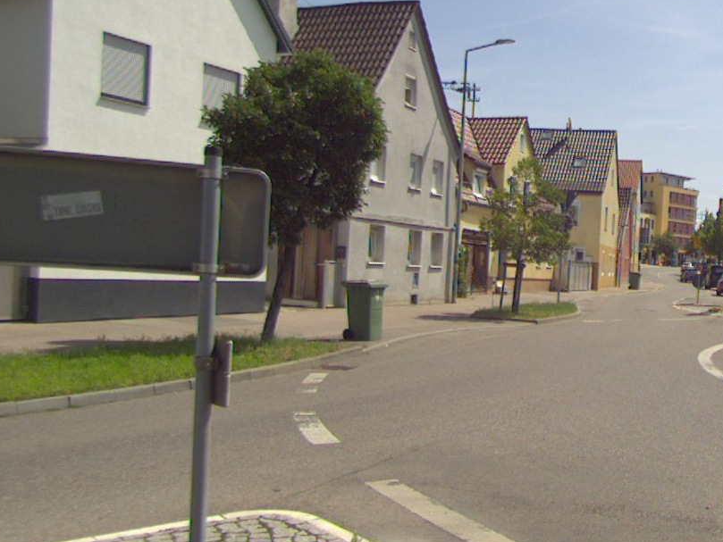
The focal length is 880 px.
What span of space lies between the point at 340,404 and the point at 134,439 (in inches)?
90.2

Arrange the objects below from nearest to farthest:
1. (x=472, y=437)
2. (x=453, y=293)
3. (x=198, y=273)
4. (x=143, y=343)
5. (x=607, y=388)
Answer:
(x=198, y=273) < (x=472, y=437) < (x=607, y=388) < (x=143, y=343) < (x=453, y=293)

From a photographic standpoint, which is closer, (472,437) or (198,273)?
(198,273)

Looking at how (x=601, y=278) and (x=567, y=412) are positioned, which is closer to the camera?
(x=567, y=412)

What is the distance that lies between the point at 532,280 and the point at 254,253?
127 feet

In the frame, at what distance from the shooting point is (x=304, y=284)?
83.3 ft

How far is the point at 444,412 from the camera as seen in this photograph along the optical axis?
28.5 feet

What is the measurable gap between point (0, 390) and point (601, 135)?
46464 millimetres

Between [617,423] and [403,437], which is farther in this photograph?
[617,423]

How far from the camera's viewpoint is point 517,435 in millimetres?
7459

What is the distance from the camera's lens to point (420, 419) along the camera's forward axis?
831cm

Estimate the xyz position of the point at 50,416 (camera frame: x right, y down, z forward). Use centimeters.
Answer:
(-270, 126, 874)

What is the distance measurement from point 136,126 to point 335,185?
236 inches

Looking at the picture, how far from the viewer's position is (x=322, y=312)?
70.1 feet

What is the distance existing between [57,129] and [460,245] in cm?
1781

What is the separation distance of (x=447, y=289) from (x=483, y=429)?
21.6 meters

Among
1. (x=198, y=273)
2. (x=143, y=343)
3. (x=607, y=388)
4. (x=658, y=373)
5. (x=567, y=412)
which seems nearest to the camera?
(x=198, y=273)

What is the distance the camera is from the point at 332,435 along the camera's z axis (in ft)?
25.3

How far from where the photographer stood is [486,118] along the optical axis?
39035 mm

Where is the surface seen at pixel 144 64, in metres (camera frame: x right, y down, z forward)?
(-4.11, -3.90, 18.87)

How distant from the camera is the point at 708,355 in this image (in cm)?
1356

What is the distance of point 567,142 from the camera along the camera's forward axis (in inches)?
2030

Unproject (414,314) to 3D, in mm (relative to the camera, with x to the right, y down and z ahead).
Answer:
(1319, 1031, 21765)
